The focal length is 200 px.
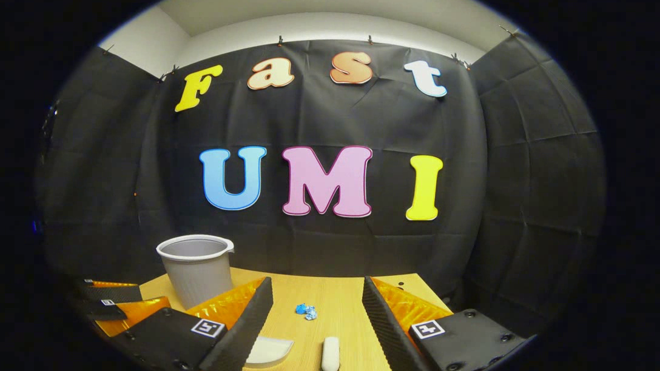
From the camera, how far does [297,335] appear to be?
34.9 centimetres

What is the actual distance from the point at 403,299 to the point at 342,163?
655 mm

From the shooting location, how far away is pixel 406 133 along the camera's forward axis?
744 millimetres

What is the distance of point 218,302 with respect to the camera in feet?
0.279

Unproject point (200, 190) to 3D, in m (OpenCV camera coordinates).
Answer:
(-0.576, 0.018, 0.727)

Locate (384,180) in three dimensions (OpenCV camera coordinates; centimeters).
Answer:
(21.6, -2.4, 73.9)

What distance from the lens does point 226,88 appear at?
2.357ft

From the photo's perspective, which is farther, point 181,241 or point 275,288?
point 275,288

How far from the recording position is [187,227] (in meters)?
0.730

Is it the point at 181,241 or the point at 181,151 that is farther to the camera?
the point at 181,151

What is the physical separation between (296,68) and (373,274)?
1115 mm

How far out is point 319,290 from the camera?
624mm

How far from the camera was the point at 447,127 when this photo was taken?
29.38 inches

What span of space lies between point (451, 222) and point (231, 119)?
1.111 meters

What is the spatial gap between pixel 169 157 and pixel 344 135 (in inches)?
33.66

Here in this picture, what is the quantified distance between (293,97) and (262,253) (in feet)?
2.500

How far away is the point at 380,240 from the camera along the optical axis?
748mm

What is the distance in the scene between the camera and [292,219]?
2.427 feet

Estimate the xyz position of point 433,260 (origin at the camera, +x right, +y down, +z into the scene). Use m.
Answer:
(0.496, 0.391, 0.755)

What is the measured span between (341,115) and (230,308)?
0.779 meters
